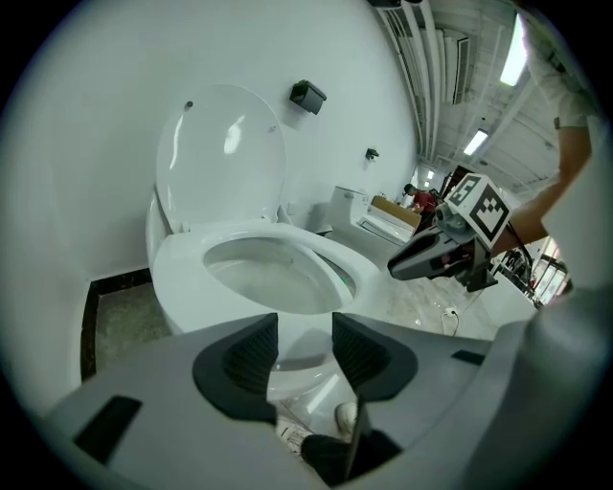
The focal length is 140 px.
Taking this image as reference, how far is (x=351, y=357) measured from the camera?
68 millimetres

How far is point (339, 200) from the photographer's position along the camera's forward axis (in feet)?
3.38

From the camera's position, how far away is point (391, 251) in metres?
0.88

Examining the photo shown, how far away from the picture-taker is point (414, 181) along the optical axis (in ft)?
14.67

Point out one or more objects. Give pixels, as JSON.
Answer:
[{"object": "bowl", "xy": [183, 306]}]

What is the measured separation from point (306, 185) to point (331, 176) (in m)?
0.31

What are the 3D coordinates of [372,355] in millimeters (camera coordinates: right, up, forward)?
(31, -52, 54)

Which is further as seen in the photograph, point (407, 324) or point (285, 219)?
point (407, 324)

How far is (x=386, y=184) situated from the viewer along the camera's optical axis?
7.704 feet

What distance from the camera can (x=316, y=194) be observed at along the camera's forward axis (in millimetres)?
1152

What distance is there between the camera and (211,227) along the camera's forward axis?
328 millimetres

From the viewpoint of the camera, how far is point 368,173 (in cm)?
162.2

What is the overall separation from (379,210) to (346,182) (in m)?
0.69

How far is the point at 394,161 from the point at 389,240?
217.1cm

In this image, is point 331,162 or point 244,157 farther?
point 331,162

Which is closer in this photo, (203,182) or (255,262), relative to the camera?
(203,182)

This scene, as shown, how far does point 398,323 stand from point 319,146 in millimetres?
1329

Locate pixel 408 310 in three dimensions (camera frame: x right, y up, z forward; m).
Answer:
(0.788, -0.508, 0.906)
